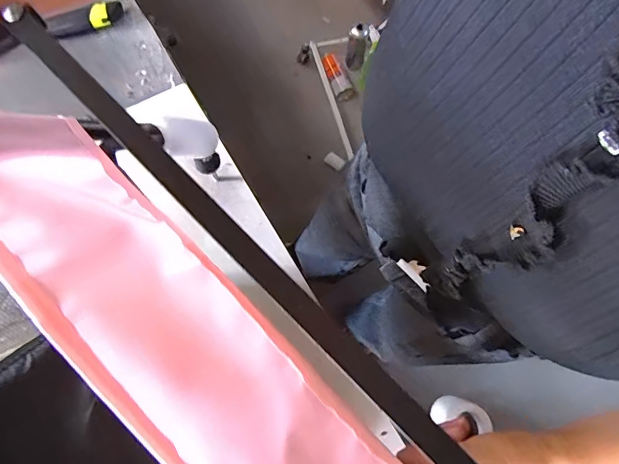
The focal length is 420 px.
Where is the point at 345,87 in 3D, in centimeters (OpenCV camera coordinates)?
(12.6, -51.0, 148.6)

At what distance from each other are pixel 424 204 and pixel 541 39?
10.6 centimetres

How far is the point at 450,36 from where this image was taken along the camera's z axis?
0.619 feet

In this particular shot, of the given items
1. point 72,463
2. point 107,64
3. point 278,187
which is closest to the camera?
point 72,463

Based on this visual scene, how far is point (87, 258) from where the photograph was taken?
22.7 centimetres

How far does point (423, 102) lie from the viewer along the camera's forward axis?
21.4 centimetres

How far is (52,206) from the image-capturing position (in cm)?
23.8

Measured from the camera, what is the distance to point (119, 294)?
0.740 feet

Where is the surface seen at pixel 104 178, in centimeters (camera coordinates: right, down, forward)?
(-13.7, -3.6, 28.4)

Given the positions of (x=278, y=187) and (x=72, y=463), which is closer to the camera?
(x=72, y=463)

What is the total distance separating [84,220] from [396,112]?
18.7 centimetres

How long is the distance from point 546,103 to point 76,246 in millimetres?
236

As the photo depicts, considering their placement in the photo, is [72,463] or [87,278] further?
[72,463]

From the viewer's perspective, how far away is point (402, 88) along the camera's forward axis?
224 millimetres

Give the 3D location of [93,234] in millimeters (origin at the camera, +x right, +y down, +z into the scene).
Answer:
(-122, 2, 239)

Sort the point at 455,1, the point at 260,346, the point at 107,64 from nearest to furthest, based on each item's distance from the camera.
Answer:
the point at 455,1, the point at 260,346, the point at 107,64

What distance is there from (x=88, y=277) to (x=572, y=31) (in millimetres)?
240

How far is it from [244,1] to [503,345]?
138.8 centimetres

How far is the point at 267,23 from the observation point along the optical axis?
1.492m

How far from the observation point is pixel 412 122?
0.741ft

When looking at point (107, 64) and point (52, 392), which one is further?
point (107, 64)

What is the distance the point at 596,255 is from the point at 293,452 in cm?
18.0

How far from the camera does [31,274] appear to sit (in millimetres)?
207
